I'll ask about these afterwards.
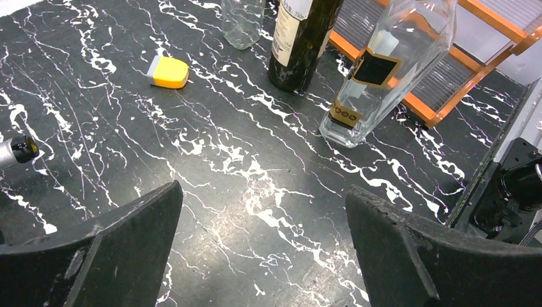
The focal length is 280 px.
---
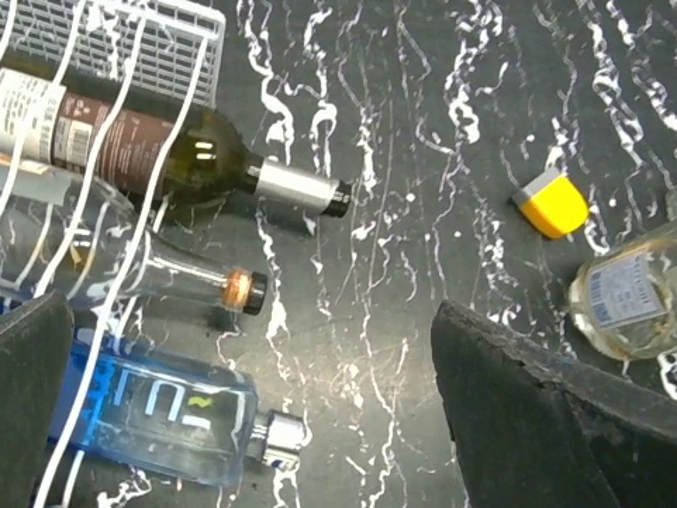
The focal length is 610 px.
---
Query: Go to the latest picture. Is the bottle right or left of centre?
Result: left
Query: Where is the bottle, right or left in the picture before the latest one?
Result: right
